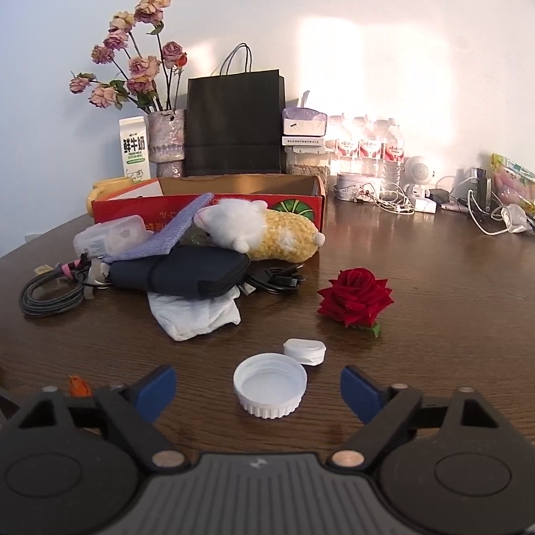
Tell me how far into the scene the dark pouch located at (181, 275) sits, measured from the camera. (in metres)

0.249 metres

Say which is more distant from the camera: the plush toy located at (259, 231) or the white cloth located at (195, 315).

the plush toy

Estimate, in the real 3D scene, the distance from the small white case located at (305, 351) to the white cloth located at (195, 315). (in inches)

3.7 inches

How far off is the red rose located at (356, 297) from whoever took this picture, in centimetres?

22.9 centimetres

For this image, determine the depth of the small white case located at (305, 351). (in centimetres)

19.1 centimetres

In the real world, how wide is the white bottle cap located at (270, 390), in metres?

0.041 metres

